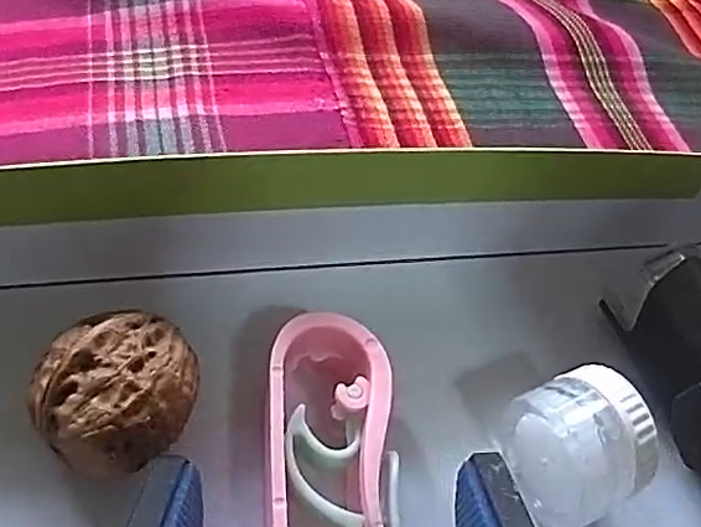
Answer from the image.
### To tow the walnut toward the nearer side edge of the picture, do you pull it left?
Yes

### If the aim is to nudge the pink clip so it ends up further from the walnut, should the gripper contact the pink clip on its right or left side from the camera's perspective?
Left

